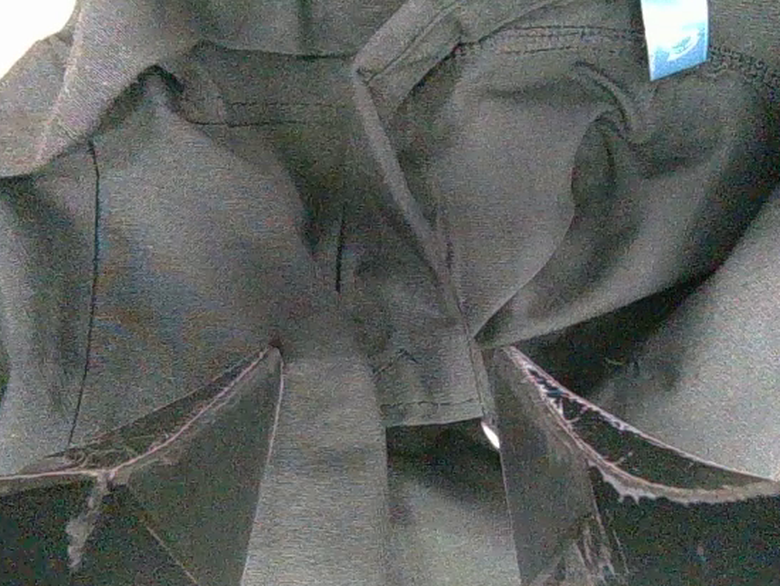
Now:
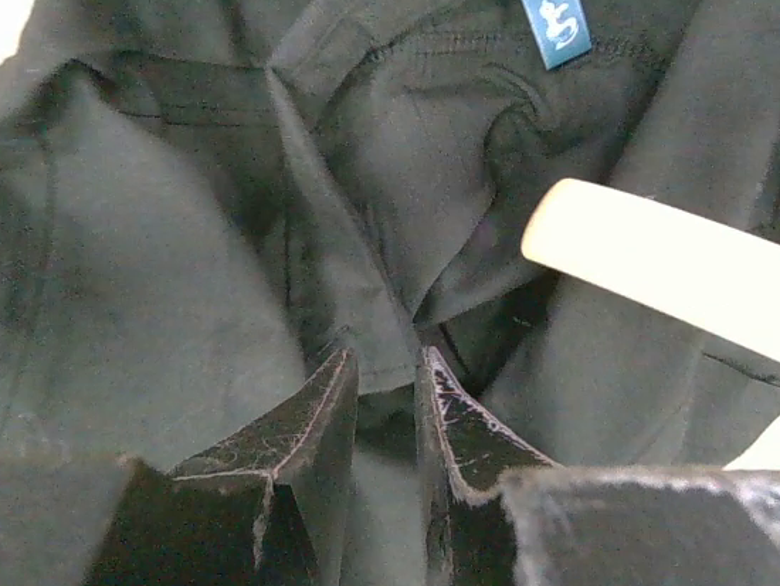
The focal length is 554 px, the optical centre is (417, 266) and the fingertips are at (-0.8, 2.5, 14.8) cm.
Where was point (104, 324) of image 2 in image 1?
[157, 353]
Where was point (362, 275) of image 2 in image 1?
[424, 293]
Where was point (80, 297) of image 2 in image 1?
[133, 325]
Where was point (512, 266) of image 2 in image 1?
[596, 292]
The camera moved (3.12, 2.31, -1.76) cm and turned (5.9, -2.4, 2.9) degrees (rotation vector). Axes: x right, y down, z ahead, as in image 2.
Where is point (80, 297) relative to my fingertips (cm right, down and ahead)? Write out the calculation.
Match in image 1: (133, 325)
Lens distortion: small
With the camera's turn undone = (133, 325) rotated by (-5.9, 2.4, -2.9) degrees = (162, 396)
Disparity in y = 396 - 297 = 99 px
Pixels from centre = 396 - 266 = 130 px
Depth = (focal length * move down - pixels from centre * move ahead) / disparity = (554 * 2.31 - 130 * (-1.76)) / 99 = (1279.74 - (-228.8)) / 99 = 1508.54 / 99 = 15.2 cm
Right of the camera = (x - centre x) * depth / focal length = (80 - 417) * 15.2 / 554 = -9.2 cm
Down from the camera = (y - centre y) * depth / focal length = (297 - 266) * 15.2 / 554 = 0.9 cm
From the fingertips = (right, down, depth) - fingertips = (-9.2, 0.9, 15.2) - (-0.8, 2.5, 14.8) = (-8.4, -1.6, 0.4) cm
If I closed now, would that point be between the fingertips? no
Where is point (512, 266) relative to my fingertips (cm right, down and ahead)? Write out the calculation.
Match in image 1: (596, 292)
Lens distortion: small
With the camera's turn undone = (596, 292) rotated by (-5.9, 2.4, -2.9) degrees = (626, 340)
Disparity in x = 626 - 512 = 114 px
Pixels from centre = 626 - 417 = 209 px
Depth = (focal length * move right - pixels from centre * move ahead) / disparity = (554 * 3.12 - 209 * (-1.76)) / 114 = (1728.48 - (-367.84)) / 114 = 2096.32 / 114 = 18.4 cm
Right of the camera = (x - centre x) * depth / focal length = (512 - 417) * 18.4 / 554 = 3.2 cm
Down from the camera = (y - centre y) * depth / focal length = (266 - 266) * 18.4 / 554 = 0.0 cm
From the fingertips = (right, down, depth) - fingertips = (3.2, 0.0, 18.4) - (-0.8, 2.5, 14.8) = (4.0, -2.5, 3.6) cm
If I closed now, would that point be between the fingertips? no
